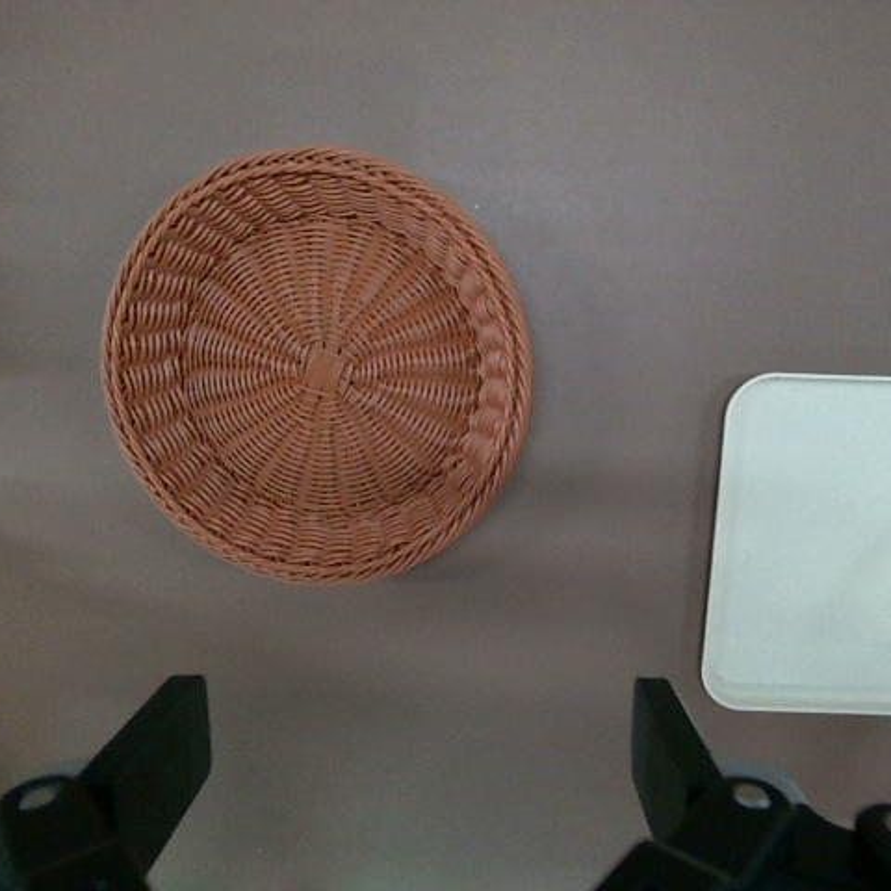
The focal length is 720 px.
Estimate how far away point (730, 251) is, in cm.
51.2
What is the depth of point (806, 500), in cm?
54.1
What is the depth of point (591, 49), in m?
0.49
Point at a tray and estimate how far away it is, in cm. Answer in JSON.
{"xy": [832, 464], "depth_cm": 53.5}
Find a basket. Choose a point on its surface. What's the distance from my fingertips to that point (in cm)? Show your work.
Where the fingertips would meet: at (426, 685), depth ~ 16.3 cm
Basket: at (316, 361), depth ~ 52.1 cm
Ahead = object depth - fingertip depth = 52.1 - 16.3 = 35.8 cm
Right of the fingertips ~ -10.6 cm
Down from the fingertips ~ -12.1 cm
Total distance = sqrt(ahead**2 + right**2 + down**2) = sqrt(35.8**2 + (-10.6)**2 + (-12.1)**2) = 39.2 cm
